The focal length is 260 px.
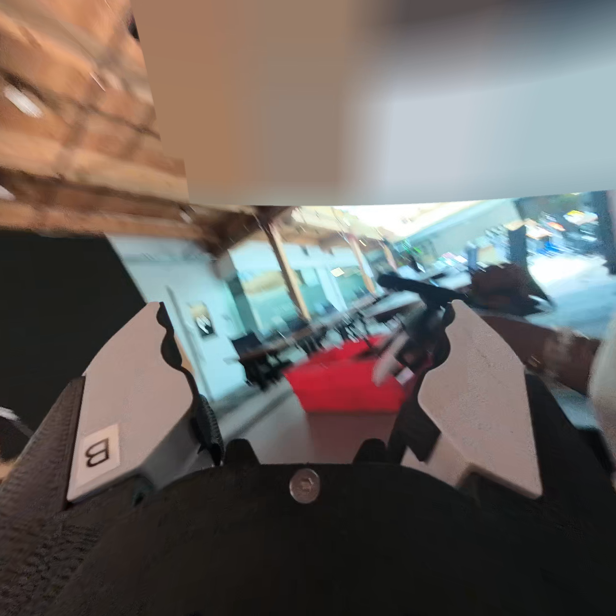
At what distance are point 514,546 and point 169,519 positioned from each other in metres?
0.06

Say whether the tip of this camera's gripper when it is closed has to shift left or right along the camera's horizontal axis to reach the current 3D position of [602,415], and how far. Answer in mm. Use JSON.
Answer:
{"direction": "right", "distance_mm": 229}

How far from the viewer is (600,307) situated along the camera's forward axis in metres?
2.46

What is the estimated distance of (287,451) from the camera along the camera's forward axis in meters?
0.46

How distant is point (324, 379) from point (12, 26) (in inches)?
111.87

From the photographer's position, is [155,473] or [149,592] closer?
[149,592]

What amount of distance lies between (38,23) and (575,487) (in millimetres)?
3082

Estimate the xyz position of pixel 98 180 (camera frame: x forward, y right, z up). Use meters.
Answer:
(2.905, -2.349, 1.437)

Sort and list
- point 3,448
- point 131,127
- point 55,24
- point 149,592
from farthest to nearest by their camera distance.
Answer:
1. point 131,127
2. point 55,24
3. point 3,448
4. point 149,592

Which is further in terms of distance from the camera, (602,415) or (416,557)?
(602,415)

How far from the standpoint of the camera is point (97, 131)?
2717mm

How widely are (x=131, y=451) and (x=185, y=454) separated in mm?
13

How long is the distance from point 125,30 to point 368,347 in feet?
10.01

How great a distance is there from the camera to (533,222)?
4.42 m

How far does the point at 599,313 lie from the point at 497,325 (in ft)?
10.14

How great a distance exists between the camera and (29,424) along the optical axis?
0.40 m

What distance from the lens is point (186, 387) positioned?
0.07 meters

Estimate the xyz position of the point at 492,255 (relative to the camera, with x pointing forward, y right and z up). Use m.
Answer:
(4.771, 3.408, 0.974)

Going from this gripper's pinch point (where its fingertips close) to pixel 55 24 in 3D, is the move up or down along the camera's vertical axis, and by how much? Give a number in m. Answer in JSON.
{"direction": "up", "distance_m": 1.931}

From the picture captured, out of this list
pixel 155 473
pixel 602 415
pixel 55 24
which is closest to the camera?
pixel 155 473

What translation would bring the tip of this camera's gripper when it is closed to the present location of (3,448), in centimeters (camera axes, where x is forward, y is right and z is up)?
(22.6, -43.5, -21.0)

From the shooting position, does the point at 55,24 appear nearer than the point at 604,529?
No

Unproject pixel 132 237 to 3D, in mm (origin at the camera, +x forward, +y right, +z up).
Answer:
(4790, -3262, 1305)

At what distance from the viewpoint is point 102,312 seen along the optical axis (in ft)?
1.82

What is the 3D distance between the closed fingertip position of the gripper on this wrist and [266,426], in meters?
0.57

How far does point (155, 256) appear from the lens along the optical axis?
15.892 ft

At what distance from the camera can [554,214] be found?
3760mm
